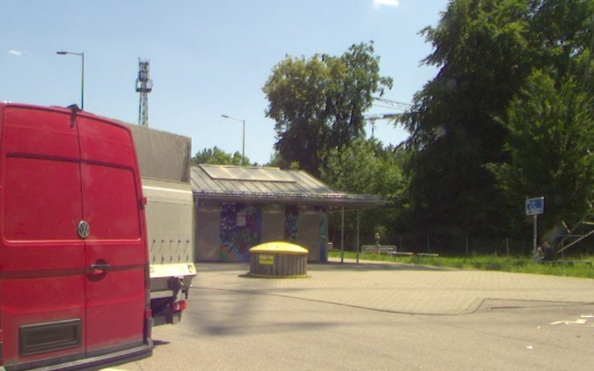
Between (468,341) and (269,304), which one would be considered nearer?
(468,341)

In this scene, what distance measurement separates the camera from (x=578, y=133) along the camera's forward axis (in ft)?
114

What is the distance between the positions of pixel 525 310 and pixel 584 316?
3.64 ft

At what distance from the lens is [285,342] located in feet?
30.8

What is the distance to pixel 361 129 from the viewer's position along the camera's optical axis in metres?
65.8

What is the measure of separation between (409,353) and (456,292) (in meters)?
9.77

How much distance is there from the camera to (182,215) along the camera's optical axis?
9.22m

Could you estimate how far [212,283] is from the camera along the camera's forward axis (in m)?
19.5

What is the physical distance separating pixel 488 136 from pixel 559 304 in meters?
44.9

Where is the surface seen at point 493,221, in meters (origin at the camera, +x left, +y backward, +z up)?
(-14.22, -51.49, -2.61)

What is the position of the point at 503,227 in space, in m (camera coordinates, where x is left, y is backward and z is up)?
(-14.96, -51.60, -3.10)

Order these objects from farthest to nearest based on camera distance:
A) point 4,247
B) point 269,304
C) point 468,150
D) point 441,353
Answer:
1. point 468,150
2. point 269,304
3. point 441,353
4. point 4,247

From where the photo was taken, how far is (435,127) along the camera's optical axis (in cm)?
5247

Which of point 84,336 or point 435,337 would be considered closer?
point 84,336

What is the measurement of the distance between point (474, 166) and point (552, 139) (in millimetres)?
17530

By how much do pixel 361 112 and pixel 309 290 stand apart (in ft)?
162

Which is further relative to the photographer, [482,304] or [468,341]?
[482,304]

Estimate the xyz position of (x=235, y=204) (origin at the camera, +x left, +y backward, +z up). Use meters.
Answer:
(2.77, -29.52, -0.82)

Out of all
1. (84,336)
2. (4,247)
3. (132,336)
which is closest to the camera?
(4,247)

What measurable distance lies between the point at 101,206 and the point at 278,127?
63887 millimetres

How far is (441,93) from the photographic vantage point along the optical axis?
5358 cm

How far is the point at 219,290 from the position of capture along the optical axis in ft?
57.8

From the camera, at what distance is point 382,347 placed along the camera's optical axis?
907cm
